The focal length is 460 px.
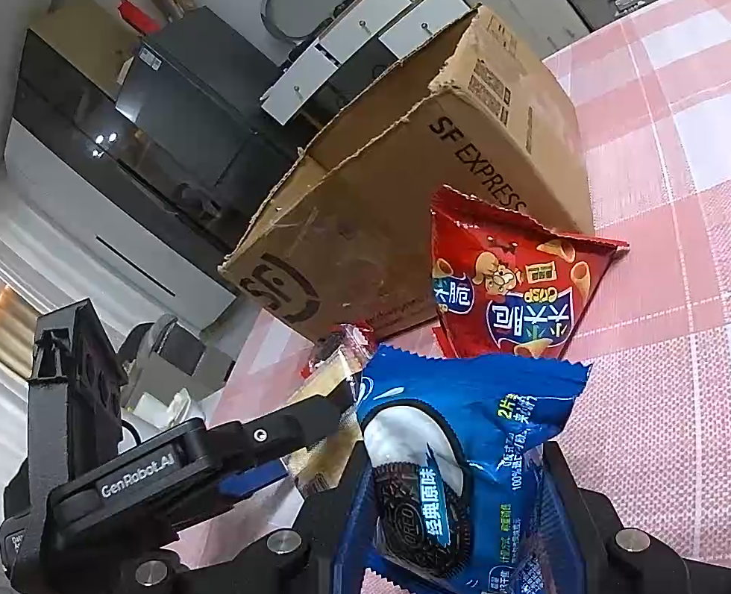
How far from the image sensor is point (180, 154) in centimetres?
270.3

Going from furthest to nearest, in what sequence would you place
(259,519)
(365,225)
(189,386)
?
(189,386) → (259,519) → (365,225)

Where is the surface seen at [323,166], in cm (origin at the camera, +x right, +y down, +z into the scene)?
(-4.4, -12.7, 43.6)

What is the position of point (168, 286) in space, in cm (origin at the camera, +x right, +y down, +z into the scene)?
(-176.3, -12.0, 381.4)

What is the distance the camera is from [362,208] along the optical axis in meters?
0.233

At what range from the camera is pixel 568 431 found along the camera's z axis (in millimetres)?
165

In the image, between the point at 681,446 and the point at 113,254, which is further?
the point at 113,254

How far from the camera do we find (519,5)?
1561 millimetres

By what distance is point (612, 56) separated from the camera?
1.123 ft

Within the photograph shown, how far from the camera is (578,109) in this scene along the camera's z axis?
1.067 feet

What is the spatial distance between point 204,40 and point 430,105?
2.834 meters

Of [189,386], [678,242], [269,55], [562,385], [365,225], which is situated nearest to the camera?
[562,385]

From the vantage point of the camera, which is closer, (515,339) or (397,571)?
(397,571)

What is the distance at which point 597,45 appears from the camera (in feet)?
1.244

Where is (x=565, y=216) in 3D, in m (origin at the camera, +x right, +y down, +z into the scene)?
(0.094, -0.040, 0.203)

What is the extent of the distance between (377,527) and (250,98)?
8.874 feet

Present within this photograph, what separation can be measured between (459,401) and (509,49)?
250mm

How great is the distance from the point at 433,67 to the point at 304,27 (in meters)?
2.511

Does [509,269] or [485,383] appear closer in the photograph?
[485,383]

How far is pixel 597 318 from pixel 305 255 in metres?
0.171

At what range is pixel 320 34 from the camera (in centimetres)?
191.7

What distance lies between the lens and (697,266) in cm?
15.8

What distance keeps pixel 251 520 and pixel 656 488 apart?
0.316m
